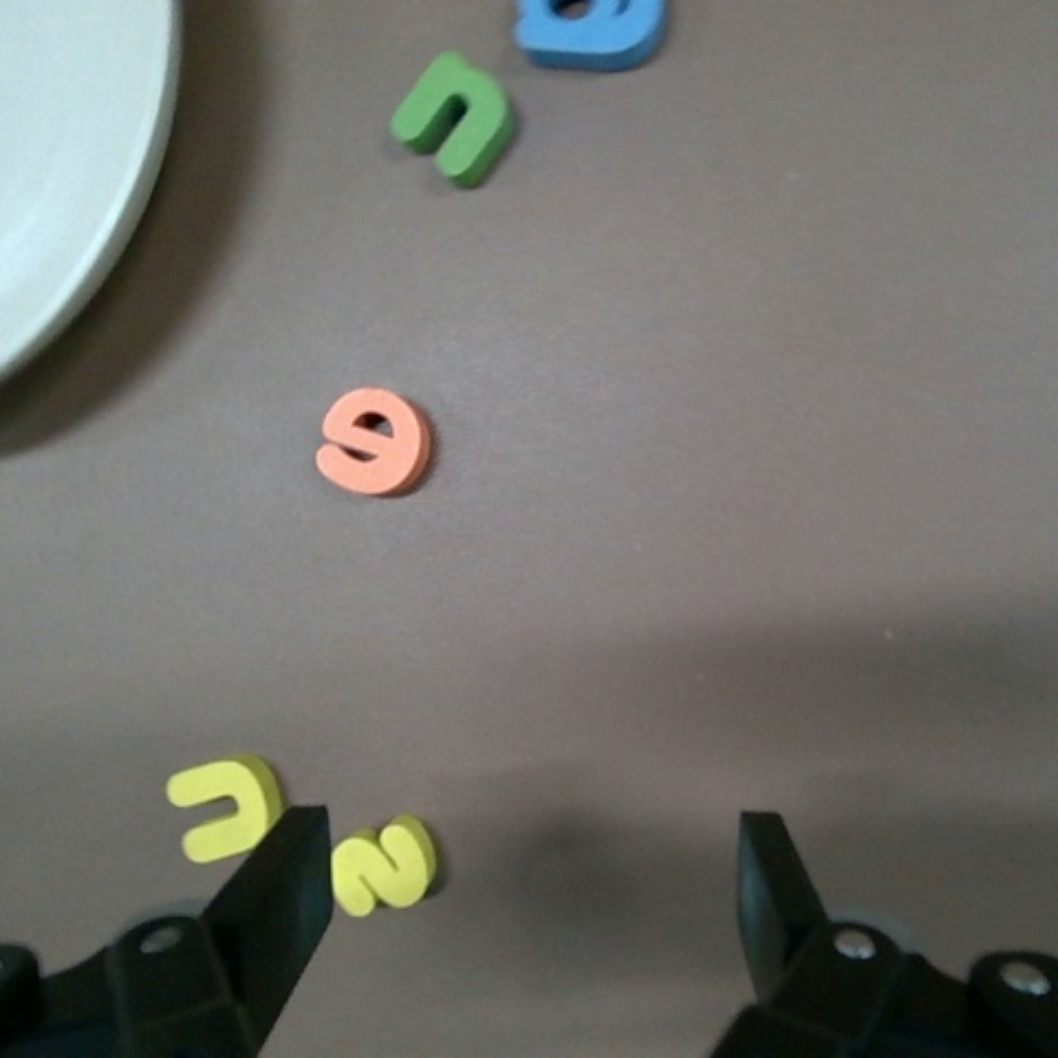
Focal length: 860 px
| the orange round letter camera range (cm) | 20.6 |
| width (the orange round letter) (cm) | 2.6 |
